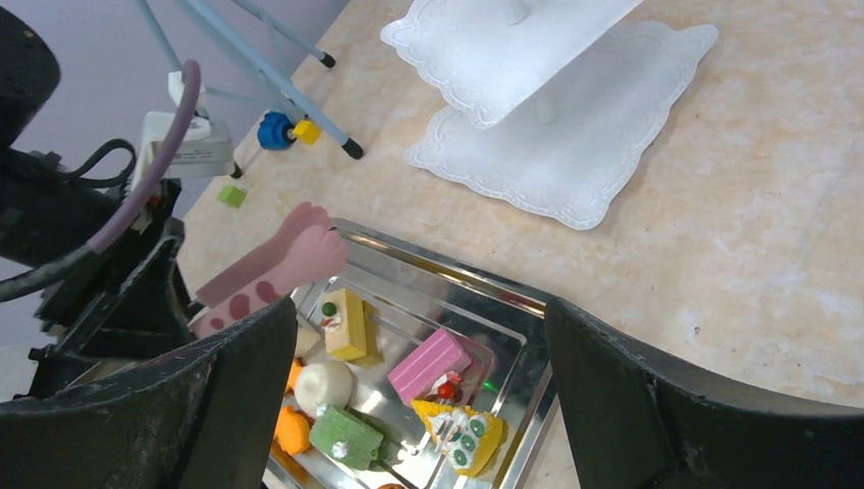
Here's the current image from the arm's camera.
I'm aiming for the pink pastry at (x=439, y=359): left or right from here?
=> Right, as far as I can tell.
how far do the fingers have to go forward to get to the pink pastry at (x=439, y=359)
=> About 8.8 cm, forward only.
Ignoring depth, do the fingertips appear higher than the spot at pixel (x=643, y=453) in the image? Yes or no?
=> Yes.
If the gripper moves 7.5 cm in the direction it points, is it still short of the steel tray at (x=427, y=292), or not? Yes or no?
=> yes
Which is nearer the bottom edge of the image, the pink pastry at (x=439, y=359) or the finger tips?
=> The pink pastry at (x=439, y=359) is closer to the bottom edge than the finger tips.
